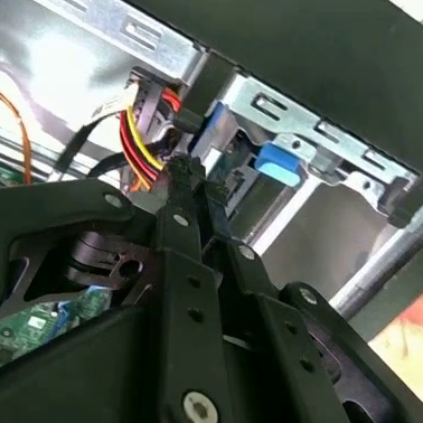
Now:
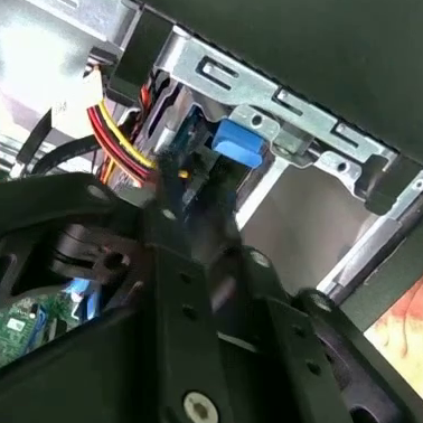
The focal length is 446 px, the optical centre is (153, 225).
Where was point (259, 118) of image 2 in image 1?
[298, 142]
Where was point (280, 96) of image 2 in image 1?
[321, 127]
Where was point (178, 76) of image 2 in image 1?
[234, 108]
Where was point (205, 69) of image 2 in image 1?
[258, 103]
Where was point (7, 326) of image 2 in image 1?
[28, 323]
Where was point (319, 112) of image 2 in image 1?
[353, 140]
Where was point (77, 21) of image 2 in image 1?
[153, 61]
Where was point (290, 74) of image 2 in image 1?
[331, 108]
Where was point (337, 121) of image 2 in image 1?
[368, 148]
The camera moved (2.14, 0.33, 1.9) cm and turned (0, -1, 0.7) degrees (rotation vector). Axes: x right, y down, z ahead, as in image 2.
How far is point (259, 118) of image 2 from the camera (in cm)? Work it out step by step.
In image 1: (298, 142)
Lens distortion: small
Without the rotation = (298, 142) rotated by (0, 1, -0.7) degrees = (306, 140)
Disparity in x = 306 - 259 = 47 px
Pixels from centre = 306 - 153 = 153 px
Depth = (focal length × move right - pixels from centre × move ahead) / disparity = (446 × 2.14 - 153 × 1.9) / 47 = (954.44 - 290.7) / 47 = 663.74 / 47 = 14.1 cm
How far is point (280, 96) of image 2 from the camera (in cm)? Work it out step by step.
In image 1: (321, 127)
Lens distortion: small
Without the rotation = (321, 127) rotated by (0, 1, -0.7) degrees = (329, 124)
Disparity in x = 329 - 280 = 49 px
Pixels from centre = 329 - 153 = 176 px
Depth = (focal length × move right - pixels from centre × move ahead) / disparity = (446 × 2.14 - 176 × 1.9) / 49 = (954.44 - 334.4) / 49 = 620.04 / 49 = 12.7 cm
